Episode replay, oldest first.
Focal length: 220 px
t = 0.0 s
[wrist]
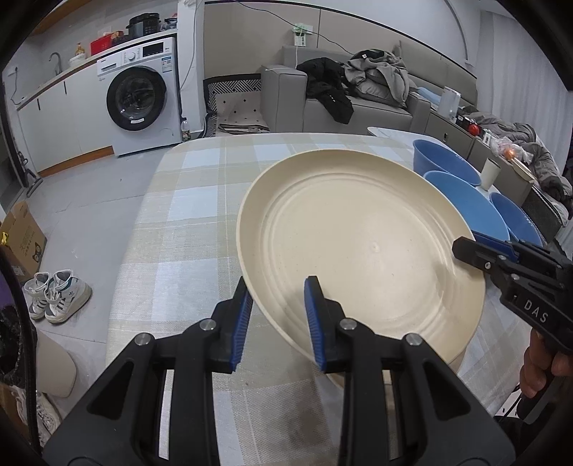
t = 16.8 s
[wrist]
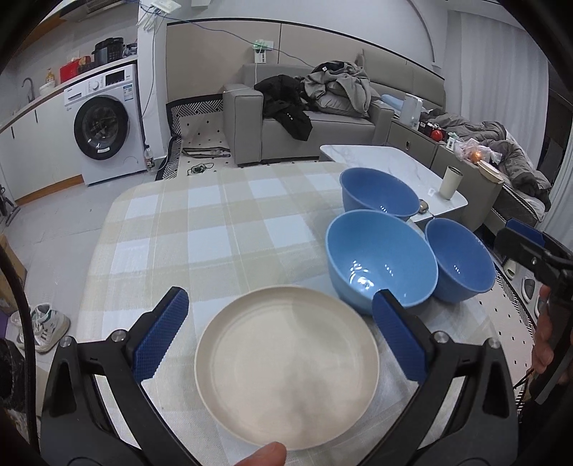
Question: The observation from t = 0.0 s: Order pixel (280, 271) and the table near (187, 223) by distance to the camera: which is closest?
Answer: pixel (280, 271)

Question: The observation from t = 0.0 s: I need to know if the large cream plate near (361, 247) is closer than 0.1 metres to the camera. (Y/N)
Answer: N

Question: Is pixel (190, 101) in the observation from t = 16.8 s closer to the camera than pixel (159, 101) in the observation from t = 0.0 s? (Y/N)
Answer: N

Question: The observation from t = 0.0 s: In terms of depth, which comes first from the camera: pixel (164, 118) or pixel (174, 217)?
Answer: pixel (174, 217)

